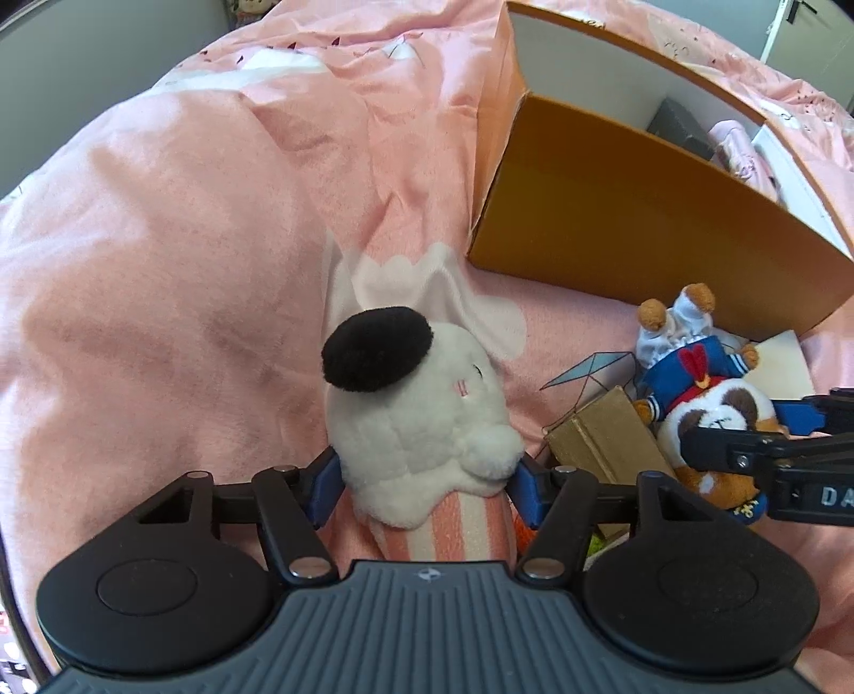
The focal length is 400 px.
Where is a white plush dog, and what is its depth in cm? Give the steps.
Location: (416, 422)
Edge pixels: (377, 308), (447, 495)
Apparent size = sqrt((447 - 377)**2 + (495 - 308)**2) = 200 px
Actual size ~ 6.4 cm
Distance = focal length * actual size / apparent size = 400 * 6.4 / 200 = 12.8 cm
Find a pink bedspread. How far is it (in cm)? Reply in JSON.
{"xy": [160, 257], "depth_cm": 11.2}
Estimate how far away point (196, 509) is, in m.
0.07
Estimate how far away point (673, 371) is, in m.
0.18
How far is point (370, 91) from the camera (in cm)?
31.9
